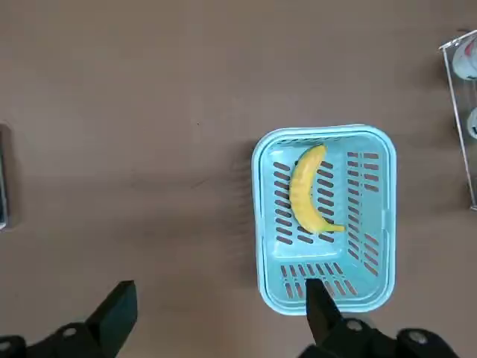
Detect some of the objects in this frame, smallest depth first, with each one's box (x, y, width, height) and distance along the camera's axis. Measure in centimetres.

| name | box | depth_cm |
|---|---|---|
| light blue plastic basket | [252, 125, 145, 190] | 49.9 |
| yellow banana | [290, 145, 55, 88] | 52.3 |
| dark object with silver edge | [0, 152, 8, 78] | 55.6 |

